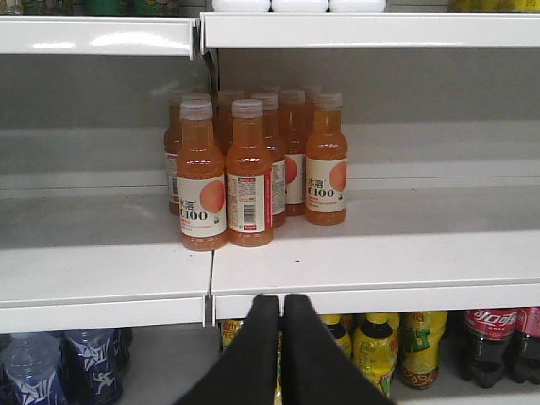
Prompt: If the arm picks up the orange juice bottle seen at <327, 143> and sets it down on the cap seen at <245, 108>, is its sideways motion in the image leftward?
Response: yes

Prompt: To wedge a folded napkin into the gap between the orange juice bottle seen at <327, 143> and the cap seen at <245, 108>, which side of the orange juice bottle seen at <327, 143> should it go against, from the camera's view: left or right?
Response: left

